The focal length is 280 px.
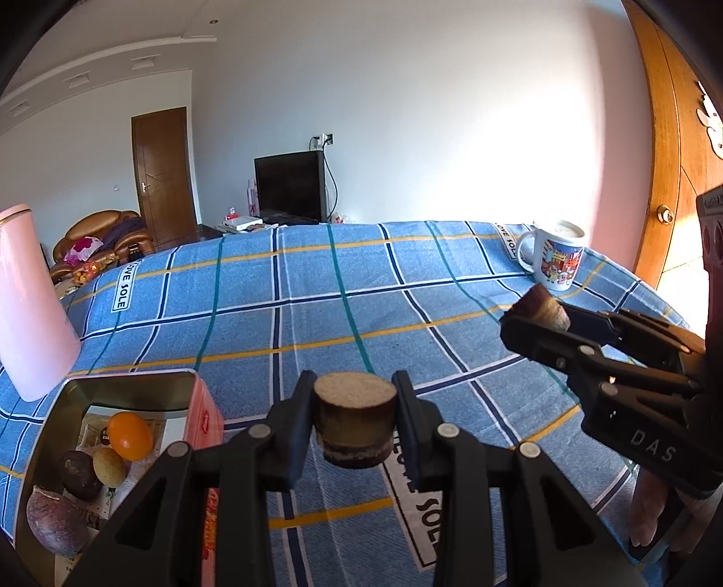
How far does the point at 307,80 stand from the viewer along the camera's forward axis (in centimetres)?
135.4

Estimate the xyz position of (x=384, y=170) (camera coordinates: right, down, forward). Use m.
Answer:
(0.161, -0.730, 1.325)

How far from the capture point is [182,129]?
2876 millimetres

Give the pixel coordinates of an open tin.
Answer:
[135, 384]

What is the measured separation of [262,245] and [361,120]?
4.357 feet

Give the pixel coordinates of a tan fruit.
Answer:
[109, 467]

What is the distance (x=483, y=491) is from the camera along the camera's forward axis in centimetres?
5.1

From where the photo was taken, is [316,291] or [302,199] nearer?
[316,291]

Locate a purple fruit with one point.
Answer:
[56,524]

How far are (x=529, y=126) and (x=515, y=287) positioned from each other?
0.913 m

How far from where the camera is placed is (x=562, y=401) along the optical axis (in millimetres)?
173

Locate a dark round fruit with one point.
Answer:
[81,473]

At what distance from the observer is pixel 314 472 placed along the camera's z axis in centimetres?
14.6

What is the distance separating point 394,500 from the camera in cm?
13.0

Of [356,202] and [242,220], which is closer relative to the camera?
[356,202]

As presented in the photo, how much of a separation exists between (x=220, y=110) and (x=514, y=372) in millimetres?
3450

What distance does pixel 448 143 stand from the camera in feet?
3.367

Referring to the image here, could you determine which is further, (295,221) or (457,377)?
(295,221)

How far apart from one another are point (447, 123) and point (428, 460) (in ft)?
4.342

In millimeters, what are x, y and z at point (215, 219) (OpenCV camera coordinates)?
(-1857, -1204, 3256)

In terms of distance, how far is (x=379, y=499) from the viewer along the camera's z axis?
0.429ft

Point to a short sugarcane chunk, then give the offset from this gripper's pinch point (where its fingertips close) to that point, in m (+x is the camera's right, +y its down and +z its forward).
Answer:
[355, 425], offset (0.001, 0.006, -0.040)
